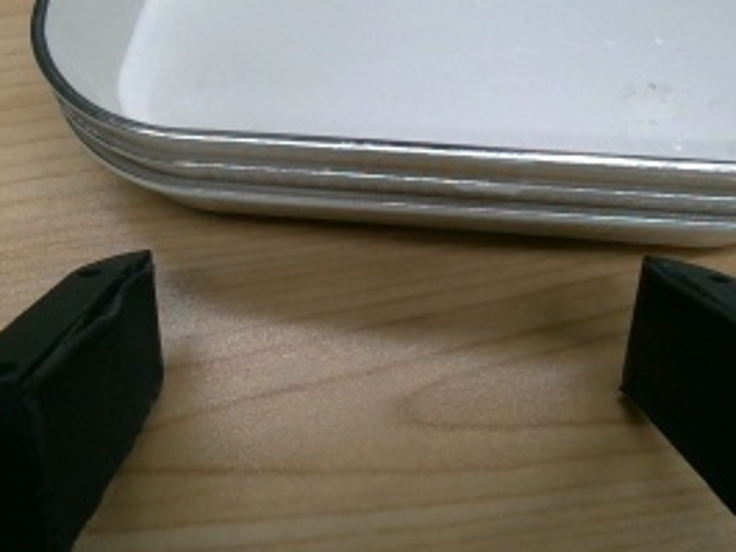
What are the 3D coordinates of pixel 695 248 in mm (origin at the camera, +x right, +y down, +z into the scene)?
(59, -5, 111)

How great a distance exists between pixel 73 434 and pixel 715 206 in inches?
3.71

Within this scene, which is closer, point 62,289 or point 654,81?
point 62,289

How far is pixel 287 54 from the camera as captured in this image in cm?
12.9

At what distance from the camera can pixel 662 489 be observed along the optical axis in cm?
9.7

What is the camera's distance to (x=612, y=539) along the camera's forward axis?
93 mm

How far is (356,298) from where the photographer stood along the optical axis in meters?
0.109

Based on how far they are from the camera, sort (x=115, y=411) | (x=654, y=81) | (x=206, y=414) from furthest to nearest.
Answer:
1. (x=654, y=81)
2. (x=206, y=414)
3. (x=115, y=411)

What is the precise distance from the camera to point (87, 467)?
0.068 metres

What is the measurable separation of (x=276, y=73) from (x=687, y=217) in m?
0.083

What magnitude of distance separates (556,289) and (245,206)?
58 millimetres

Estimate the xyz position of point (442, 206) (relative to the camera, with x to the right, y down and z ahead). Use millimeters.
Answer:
(12, -11, 98)

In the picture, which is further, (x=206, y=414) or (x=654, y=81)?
(x=654, y=81)

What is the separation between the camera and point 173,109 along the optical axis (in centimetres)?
12.1

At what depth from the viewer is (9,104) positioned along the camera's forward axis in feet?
0.411

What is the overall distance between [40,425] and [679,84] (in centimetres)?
13.4

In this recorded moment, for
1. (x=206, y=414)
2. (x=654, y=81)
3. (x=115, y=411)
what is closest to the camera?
(x=115, y=411)

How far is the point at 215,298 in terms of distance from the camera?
0.107 m

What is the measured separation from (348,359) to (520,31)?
0.278 feet

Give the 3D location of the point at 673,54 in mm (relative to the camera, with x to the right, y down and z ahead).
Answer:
(67, -49, 134)

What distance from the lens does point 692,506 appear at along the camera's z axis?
9.6 cm
